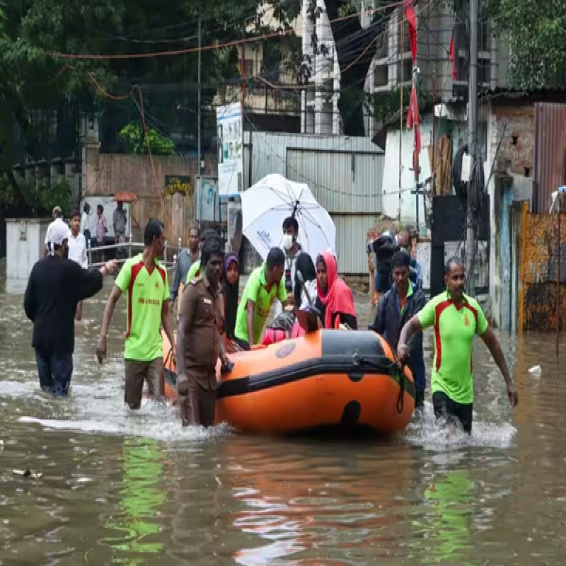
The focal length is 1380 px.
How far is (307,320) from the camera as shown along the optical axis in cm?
1073

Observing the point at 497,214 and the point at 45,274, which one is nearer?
the point at 45,274

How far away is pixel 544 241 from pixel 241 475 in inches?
470

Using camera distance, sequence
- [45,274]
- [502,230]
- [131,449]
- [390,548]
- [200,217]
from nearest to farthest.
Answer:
[390,548], [131,449], [45,274], [502,230], [200,217]

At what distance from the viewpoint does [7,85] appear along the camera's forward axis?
41438mm

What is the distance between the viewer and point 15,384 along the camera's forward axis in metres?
14.0

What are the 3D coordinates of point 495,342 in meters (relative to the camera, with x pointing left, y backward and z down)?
(-1.58, -10.22, 0.44)

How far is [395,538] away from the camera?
296 inches

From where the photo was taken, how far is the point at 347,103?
131 ft

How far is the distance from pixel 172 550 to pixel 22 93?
1433 inches

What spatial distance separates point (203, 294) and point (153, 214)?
31.7m

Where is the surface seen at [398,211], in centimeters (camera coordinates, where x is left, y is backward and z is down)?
(-268, -3194, -166)

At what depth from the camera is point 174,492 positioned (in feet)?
28.4

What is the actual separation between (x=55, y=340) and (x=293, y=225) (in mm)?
3387

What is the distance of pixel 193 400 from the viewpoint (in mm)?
10750

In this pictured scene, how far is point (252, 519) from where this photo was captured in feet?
25.9

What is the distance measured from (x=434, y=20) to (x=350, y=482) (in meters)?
30.4

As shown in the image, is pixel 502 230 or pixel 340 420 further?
pixel 502 230

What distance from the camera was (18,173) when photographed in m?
51.0

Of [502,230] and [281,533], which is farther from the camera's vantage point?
[502,230]

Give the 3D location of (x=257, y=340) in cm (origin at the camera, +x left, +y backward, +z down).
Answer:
(23, -1289, 54)

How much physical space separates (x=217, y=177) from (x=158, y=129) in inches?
305

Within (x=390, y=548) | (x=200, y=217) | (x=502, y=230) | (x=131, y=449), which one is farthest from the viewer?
(x=200, y=217)
